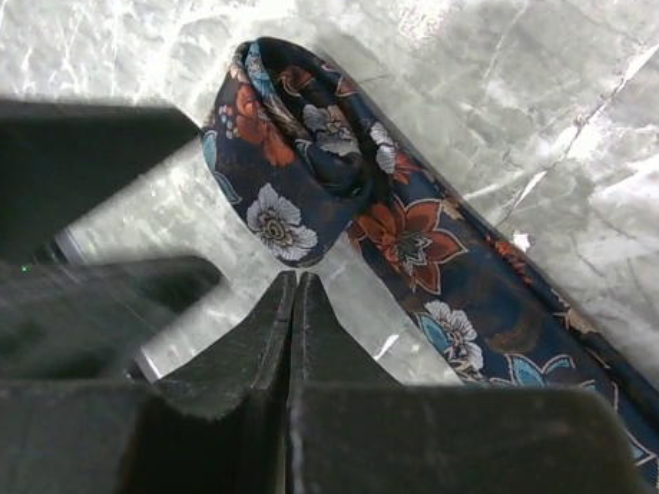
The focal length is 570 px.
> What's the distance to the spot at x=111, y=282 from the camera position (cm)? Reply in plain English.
The spot at x=111, y=282 sits 10.5 cm from the camera.
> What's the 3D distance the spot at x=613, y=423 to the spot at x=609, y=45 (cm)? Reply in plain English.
The spot at x=609, y=45 lies at a distance from the spot at x=613, y=423 of about 12.8 cm.
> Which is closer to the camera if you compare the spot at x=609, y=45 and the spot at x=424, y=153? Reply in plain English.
Between the spot at x=609, y=45 and the spot at x=424, y=153, the one that comes first in depth is the spot at x=609, y=45.
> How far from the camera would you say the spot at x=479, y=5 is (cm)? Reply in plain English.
Seen from the camera, the spot at x=479, y=5 lies at a depth of 15.3 cm.
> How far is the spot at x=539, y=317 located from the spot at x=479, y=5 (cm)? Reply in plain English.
The spot at x=539, y=317 and the spot at x=479, y=5 are 8.8 cm apart.
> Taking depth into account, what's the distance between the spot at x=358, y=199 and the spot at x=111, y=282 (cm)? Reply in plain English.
In the real scene, the spot at x=358, y=199 and the spot at x=111, y=282 are separated by 8.4 cm, point to point.
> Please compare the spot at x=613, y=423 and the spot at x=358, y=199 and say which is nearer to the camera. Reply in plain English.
Looking at the spot at x=613, y=423 and the spot at x=358, y=199, what sits nearer the lens is the spot at x=613, y=423.
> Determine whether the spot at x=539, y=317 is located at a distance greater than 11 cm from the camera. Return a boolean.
true
